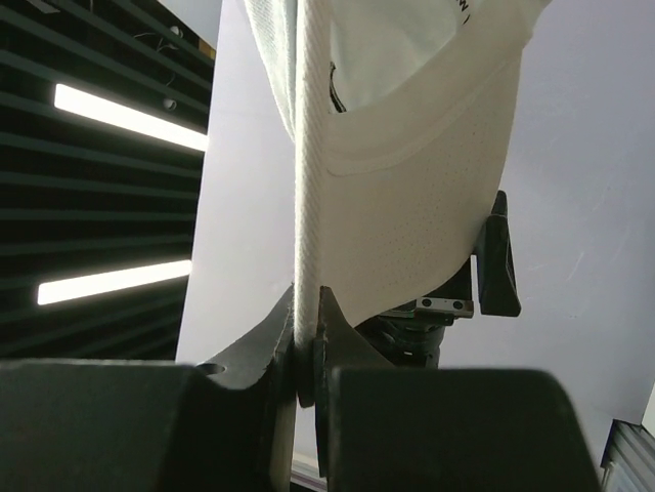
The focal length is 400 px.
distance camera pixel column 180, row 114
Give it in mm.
Approximately 2647 mm
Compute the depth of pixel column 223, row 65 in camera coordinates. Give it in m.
Approximately 0.883 m
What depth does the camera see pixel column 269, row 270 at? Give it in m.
Approximately 0.915 m
